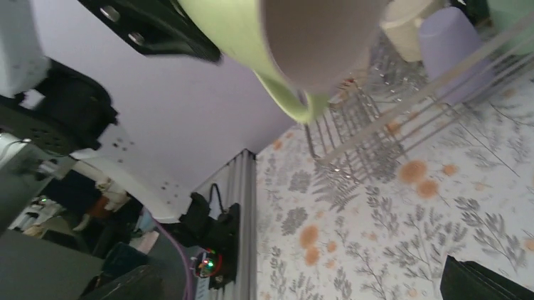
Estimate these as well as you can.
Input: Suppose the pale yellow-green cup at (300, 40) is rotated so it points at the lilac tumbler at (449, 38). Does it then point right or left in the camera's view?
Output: right
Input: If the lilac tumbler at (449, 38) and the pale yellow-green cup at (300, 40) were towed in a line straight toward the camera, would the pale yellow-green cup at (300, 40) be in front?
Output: yes
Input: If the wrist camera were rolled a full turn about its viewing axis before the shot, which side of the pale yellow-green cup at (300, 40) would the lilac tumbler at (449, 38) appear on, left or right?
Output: right
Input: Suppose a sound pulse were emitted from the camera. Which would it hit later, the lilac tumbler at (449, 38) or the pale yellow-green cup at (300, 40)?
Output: the lilac tumbler
